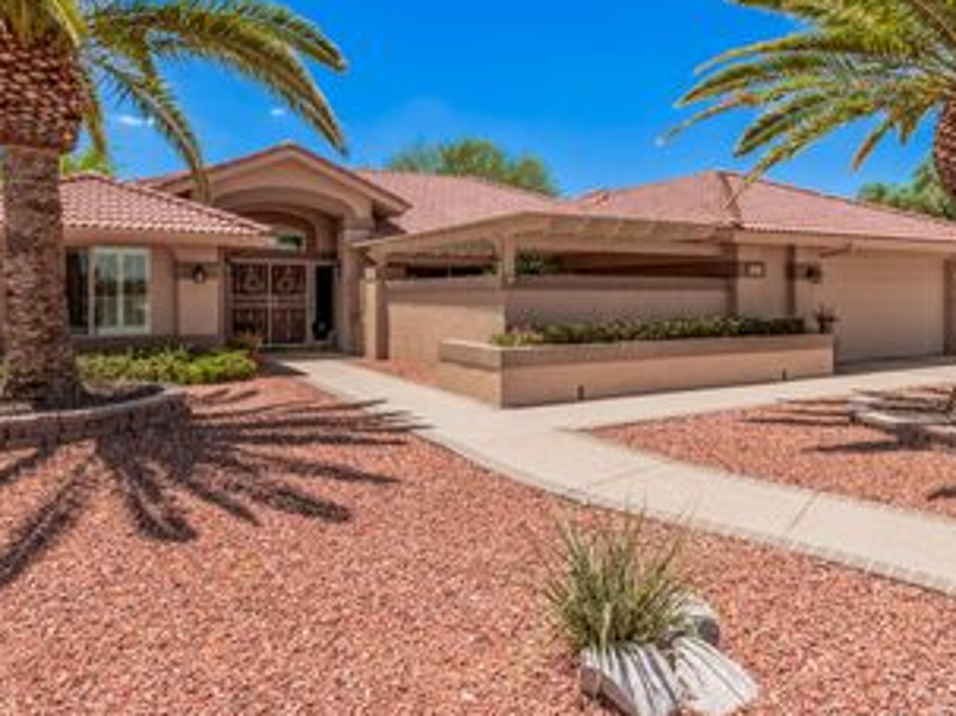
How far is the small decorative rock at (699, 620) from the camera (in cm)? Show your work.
Edges: (678, 600), (720, 646)
Actual size ≈ 38.0 cm
Size in pixels = sqrt((720 - 678)^2 + (646 - 600)^2) = 62 px
Focal length ≈ 690 px
Depth = focal length * actual size / size in pixels = 690 * 38.0 / 62 = 422.9 cm
